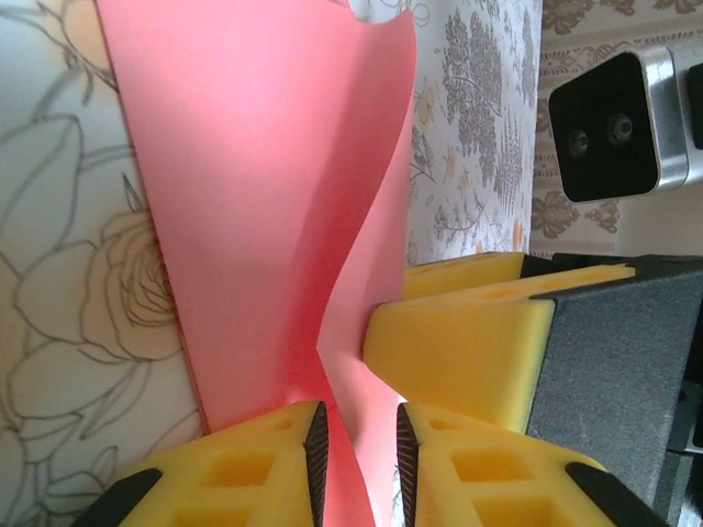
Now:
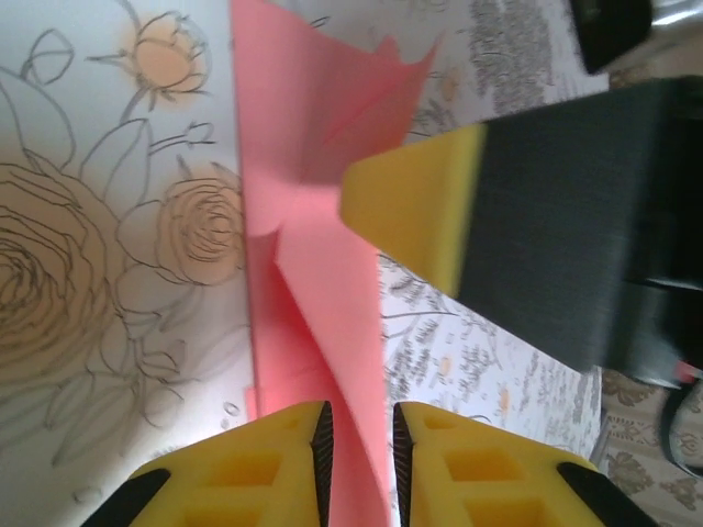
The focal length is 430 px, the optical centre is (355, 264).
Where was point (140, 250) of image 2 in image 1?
[54, 320]
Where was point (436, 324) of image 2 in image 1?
hidden
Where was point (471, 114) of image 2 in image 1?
[441, 140]
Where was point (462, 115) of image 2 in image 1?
[434, 140]
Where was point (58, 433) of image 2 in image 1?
out of view
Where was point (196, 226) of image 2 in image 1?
[142, 277]
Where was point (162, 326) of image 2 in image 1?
[83, 432]
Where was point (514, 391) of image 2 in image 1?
hidden
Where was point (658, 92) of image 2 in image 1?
moved
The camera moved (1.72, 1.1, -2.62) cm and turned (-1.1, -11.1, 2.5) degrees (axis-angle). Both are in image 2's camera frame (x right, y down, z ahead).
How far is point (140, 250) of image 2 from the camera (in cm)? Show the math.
Same point in image 1: (54, 320)
Lens distortion: small
With the camera's turn undone = (54, 320) rotated by (1.1, 11.1, -2.5) degrees = (167, 316)
Shift in y = 316 - 250 = 66 px
Pixels from centre = 316 - 264 = 52 px
Depth = (focal length * move down - pixels from centre * move ahead) / shift = (430 * 1.1 - 52 * (-2.62)) / 66 = (473 - (-136.24)) / 66 = 609.24 / 66 = 9.2 cm
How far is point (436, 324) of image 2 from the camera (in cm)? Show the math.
Same point in image 1: hidden, so can't triangulate
Estimated depth ~ 19.7 cm
